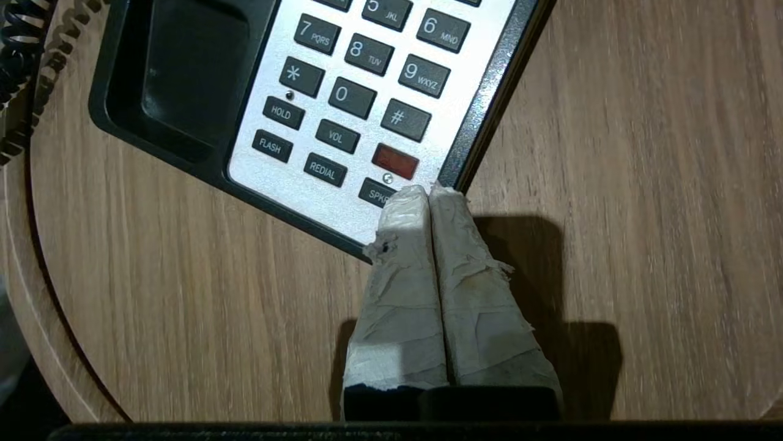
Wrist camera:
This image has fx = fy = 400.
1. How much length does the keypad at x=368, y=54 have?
0.015 m
